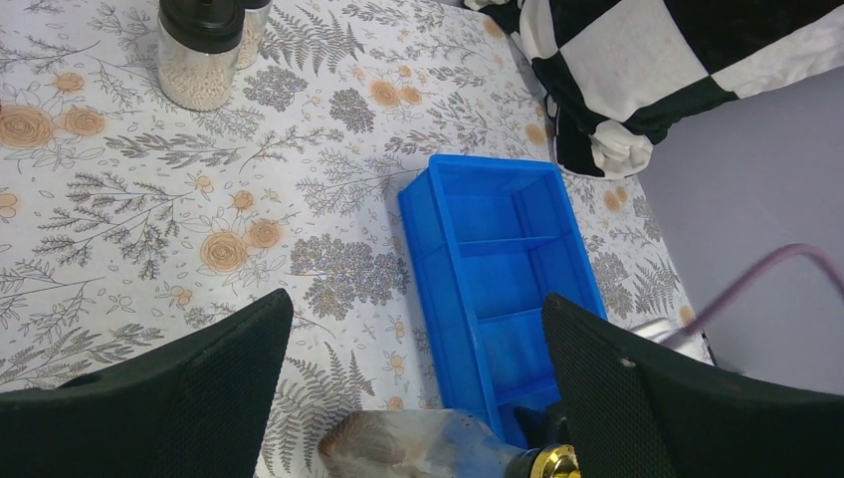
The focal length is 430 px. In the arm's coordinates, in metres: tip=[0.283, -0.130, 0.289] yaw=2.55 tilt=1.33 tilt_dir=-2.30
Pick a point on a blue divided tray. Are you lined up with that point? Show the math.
Blue divided tray: at (497, 248)
Spot straight below the gripper: (263, 377)
Gap right in the picture ≈ 0.245 m
Gap up in the picture ≈ 0.163 m
Picture right, in the arm's axes = (cos(yaw), sin(yaw)) = (cos(2.55), sin(2.55)) = (-0.830, 0.558)
Picture up, in the arm's axes = (-sin(yaw), cos(yaw)) = (-0.558, -0.830)
Move = gap right * picture right + gap up * picture up = 0.245 * (-0.830, 0.558) + 0.163 * (-0.558, -0.830) = (-0.294, 0.001) m
Goal = tip + move = (0.283, -0.130) + (-0.294, 0.001) = (-0.011, -0.129) m
Distance to move = sqrt((-0.294)^2 + 0.001^2) = 0.294 m
Lined up (within 0.02 m)? 0.294 >= 0.02, so no
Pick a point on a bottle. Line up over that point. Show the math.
Bottle: at (200, 24)
Spot straight below the gripper: (263, 377)
Gap right in the picture ≈ -0.107 m
Gap up in the picture ≈ 0.251 m
Picture right, in the arm's axes = (cos(yaw), sin(yaw)) = (cos(2.55), sin(2.55)) = (-0.830, 0.558)
Picture up, in the arm's axes = (-sin(yaw), cos(yaw)) = (-0.558, -0.830)
Move = gap right * picture right + gap up * picture up = -0.107 * (-0.830, 0.558) + 0.251 * (-0.558, -0.830) = (-0.051, -0.268) m
Goal = tip + move = (0.283, -0.130) + (-0.051, -0.268) = (0.232, -0.398) m
Distance to move = sqrt((-0.051)^2 + (-0.268)^2) = 0.273 m
Lined up already (within 0.02 m)? 0.273 >= 0.02, so no
